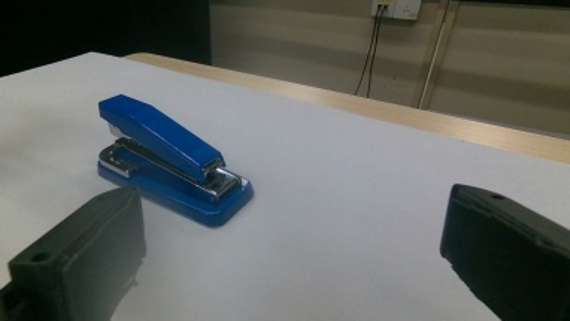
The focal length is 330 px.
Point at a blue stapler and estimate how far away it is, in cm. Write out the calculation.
Position in the image: (160, 157)
Edge pixels: (152, 198), (185, 128)
Size in pixels = √((185 - 152)² + (198 - 128)²) = 77 px
True size ≈ 5.7 cm
Distance = focal length × true size / size in pixels = 330 × 5.7 / 77 = 24.4 cm
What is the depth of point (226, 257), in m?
0.199
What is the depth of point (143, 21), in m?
1.007
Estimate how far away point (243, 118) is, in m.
0.354
